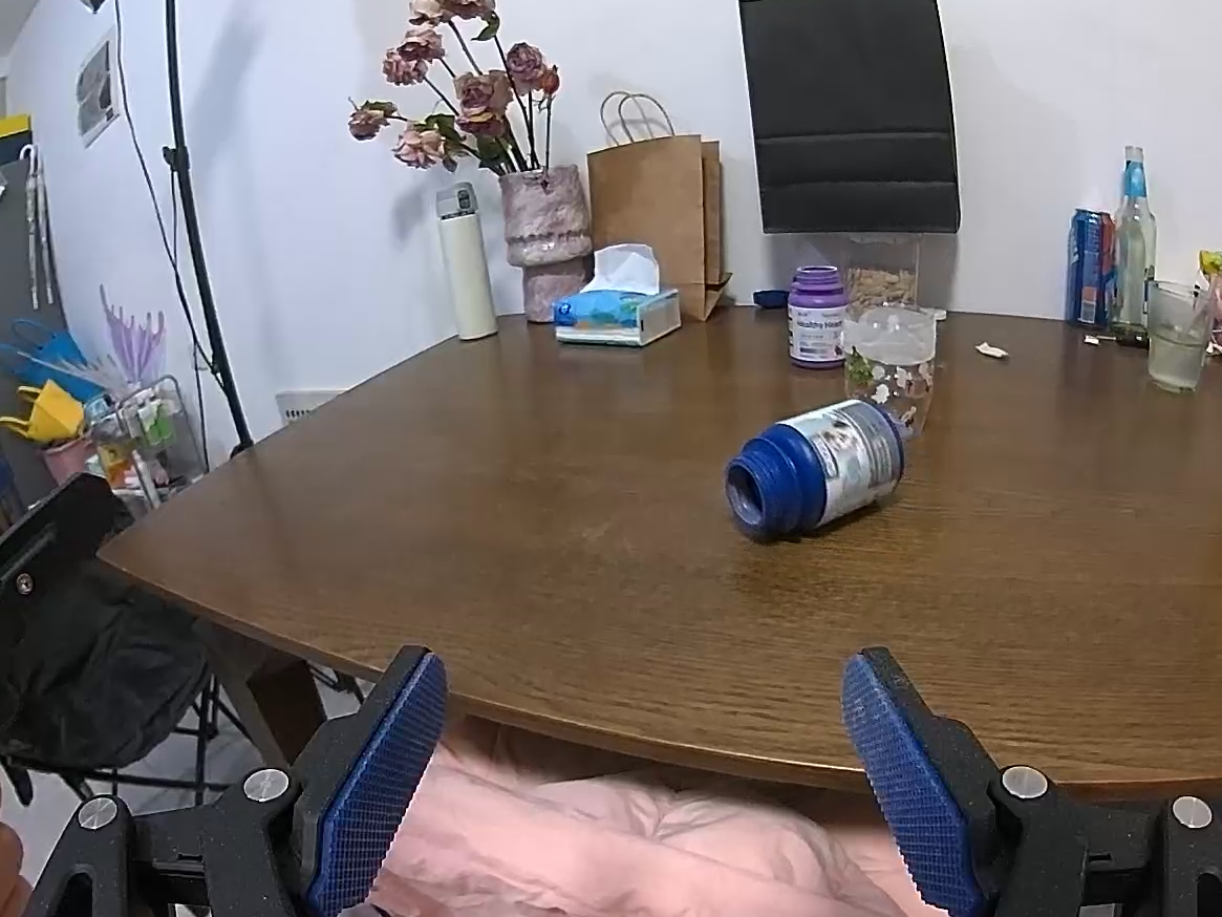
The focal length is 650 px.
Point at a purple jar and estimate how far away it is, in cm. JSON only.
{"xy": [820, 295], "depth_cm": 60.5}
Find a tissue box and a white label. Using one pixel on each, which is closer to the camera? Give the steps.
Tissue box: pixel (587, 318), depth ≈ 79.1 cm
White label: pixel (855, 451), depth ≈ 35.2 cm
Compare the depths: 35.2 < 79.1
Closer to the camera: white label
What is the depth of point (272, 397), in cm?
147.7
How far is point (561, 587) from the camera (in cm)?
35.1
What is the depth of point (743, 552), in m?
0.363
